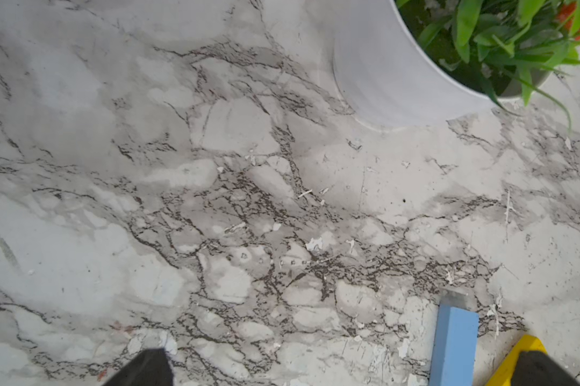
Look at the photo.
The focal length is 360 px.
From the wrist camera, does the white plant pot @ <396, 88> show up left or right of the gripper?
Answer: right
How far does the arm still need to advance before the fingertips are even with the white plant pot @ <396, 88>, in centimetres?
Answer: ~14.6 cm
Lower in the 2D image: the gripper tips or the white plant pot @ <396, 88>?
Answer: the gripper tips
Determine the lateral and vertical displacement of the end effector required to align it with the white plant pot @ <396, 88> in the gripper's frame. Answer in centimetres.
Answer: right by 3.4 cm, up by 2.7 cm
